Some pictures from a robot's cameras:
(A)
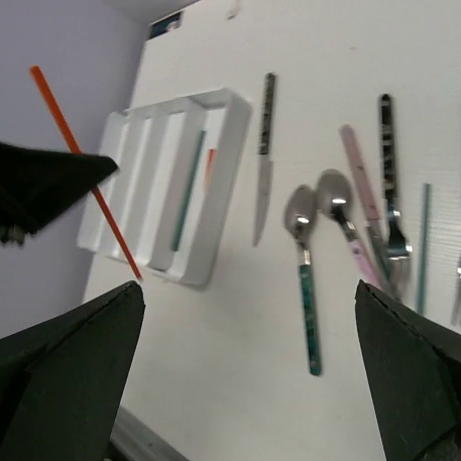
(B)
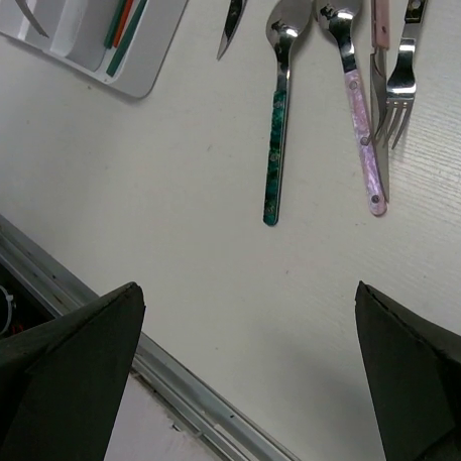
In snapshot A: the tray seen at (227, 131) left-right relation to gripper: left
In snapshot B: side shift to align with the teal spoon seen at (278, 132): right 0.015 m
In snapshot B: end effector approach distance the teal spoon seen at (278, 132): 0.210 m
